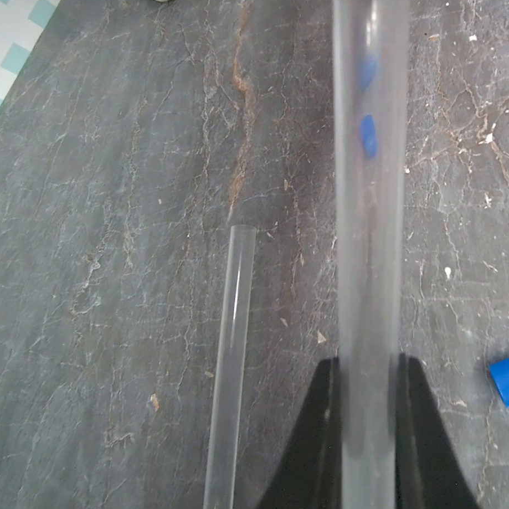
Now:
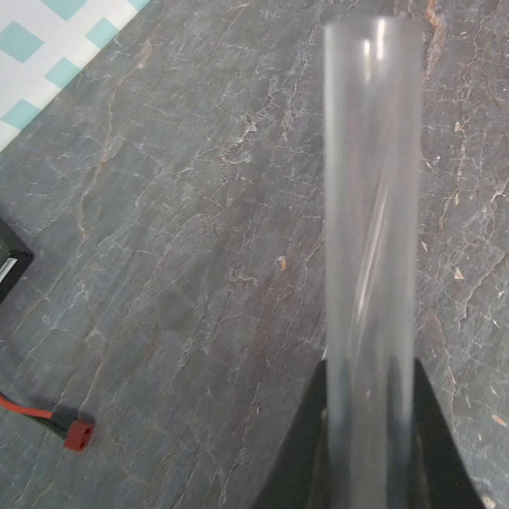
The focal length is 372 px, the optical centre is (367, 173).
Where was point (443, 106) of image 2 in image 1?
[268, 168]
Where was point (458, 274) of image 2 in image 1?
[320, 338]
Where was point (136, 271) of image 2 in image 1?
[6, 482]
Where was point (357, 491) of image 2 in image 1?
moved
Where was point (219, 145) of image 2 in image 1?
[66, 299]
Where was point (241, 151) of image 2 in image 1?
[90, 295]
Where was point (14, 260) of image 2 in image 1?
out of view
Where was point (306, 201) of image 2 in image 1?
[164, 323]
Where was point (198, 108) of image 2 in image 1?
[38, 265]
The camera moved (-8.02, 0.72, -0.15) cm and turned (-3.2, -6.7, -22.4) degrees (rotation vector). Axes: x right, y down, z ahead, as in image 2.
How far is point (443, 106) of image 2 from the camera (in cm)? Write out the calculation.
Same point in image 1: (268, 168)
Lens distortion: small
Corrected for the turn = (268, 168) rotated by (3.2, 6.7, 22.4) degrees = (325, 120)
Parallax in x = 325 − 443 = -118 px
Pixels from centre = 325 − 367 = -42 px
Depth = (focal length × move right − pixels from centre × move ahead) ÷ parallax = (372 × (-8.02) − (-42) × (-0.15)) ÷ (-118) = (-2983.44 − 6.3) ÷ (-118) = -2989.74 ÷ (-118) = 25.3 cm
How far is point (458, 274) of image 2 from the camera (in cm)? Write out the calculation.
Same point in image 1: (320, 338)
Lens distortion: small, but non-square pixels can throw off triangulation
Depth ≈ 20.7 cm
